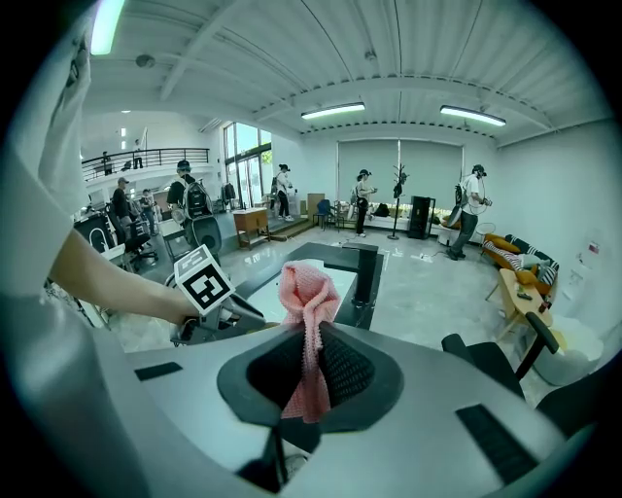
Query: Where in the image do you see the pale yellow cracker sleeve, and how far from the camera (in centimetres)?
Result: No pale yellow cracker sleeve in view
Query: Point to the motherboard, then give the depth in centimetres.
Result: No motherboard visible
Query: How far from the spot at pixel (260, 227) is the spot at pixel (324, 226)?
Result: 191 cm
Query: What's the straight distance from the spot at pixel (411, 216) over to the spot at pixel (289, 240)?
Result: 314 cm
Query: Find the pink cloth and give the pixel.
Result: (308, 293)
